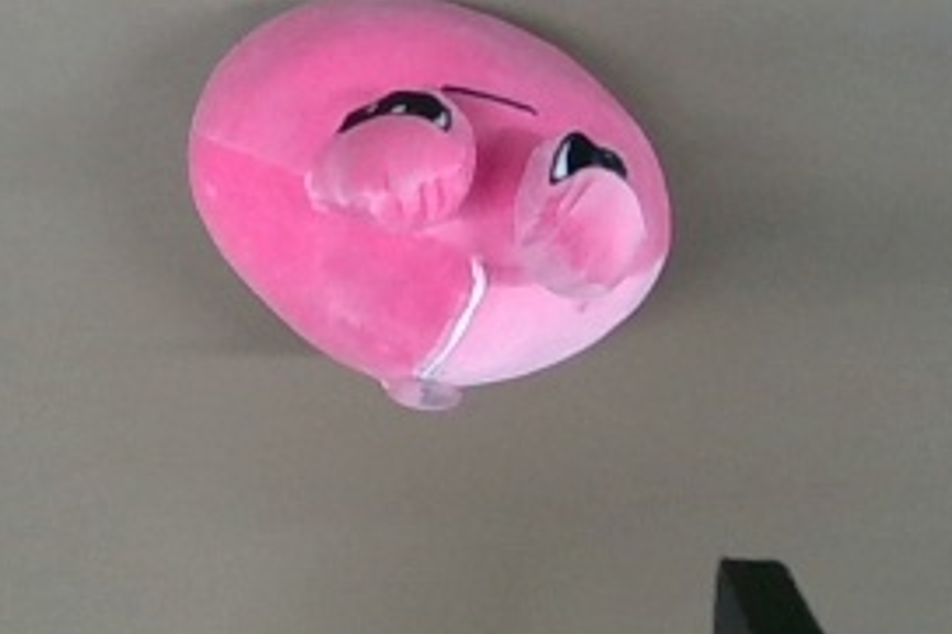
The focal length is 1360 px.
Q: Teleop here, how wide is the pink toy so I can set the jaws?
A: approx. 17.4 cm
